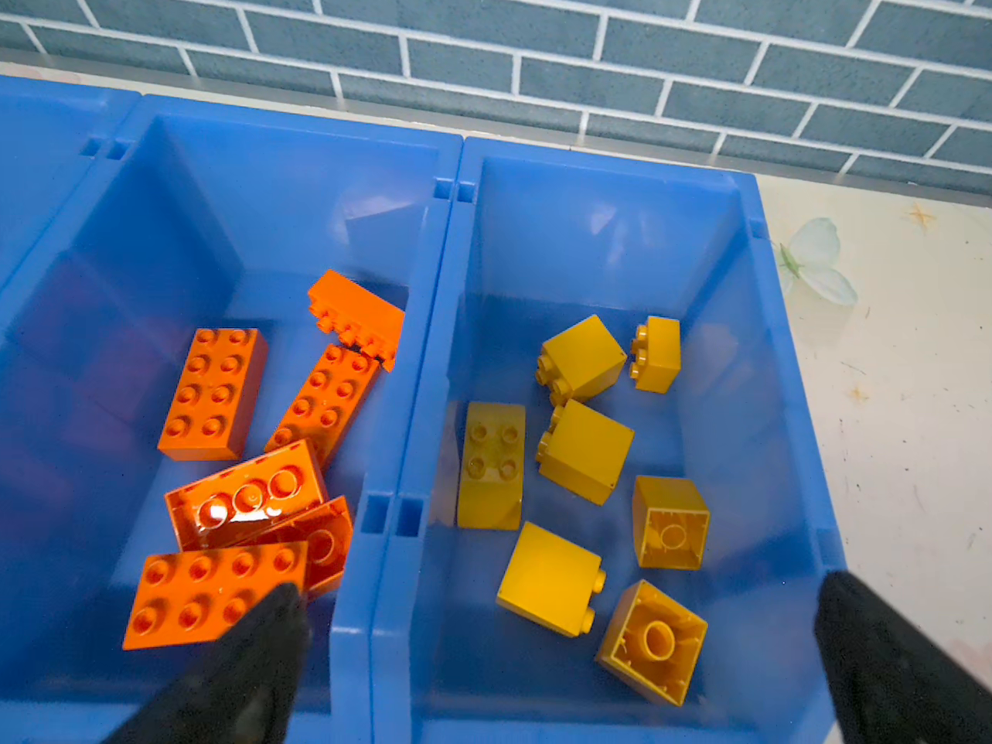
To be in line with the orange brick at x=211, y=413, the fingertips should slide 17.3cm left.
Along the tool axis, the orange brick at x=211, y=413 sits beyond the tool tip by 14.8cm.
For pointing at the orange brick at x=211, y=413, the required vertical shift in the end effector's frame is down.
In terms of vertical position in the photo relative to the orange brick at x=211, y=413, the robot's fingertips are further down.
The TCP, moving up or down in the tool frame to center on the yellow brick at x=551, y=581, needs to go 12.5cm down.
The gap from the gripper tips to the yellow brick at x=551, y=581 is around 15.8cm.
